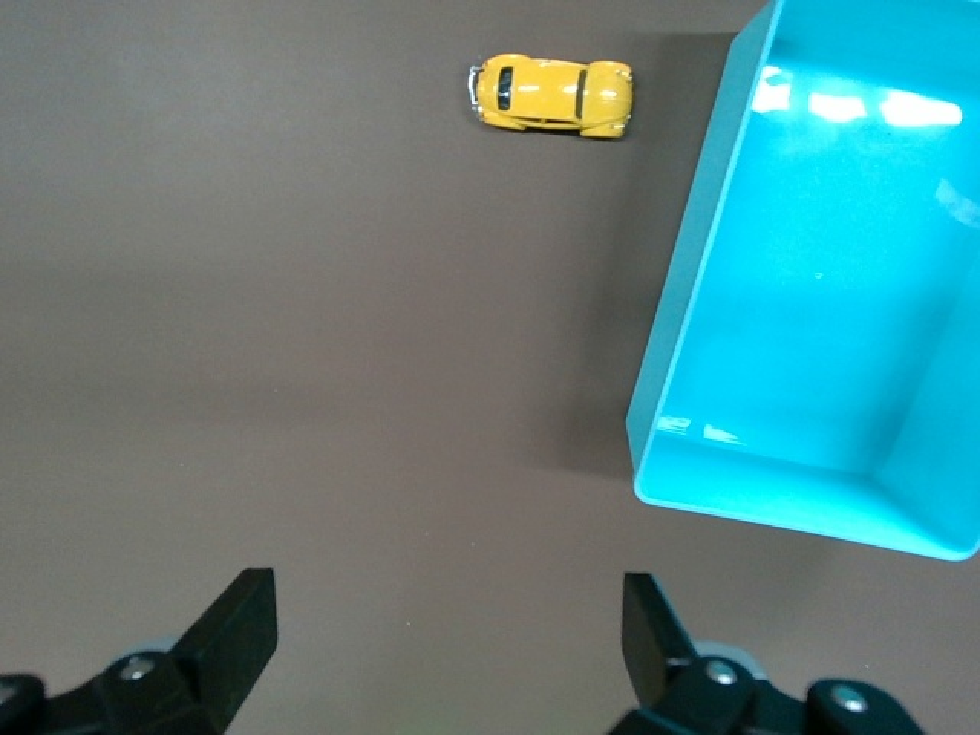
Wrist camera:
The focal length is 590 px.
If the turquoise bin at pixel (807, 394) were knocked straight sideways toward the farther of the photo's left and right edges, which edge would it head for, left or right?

left

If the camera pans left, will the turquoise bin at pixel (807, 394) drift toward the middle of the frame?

no

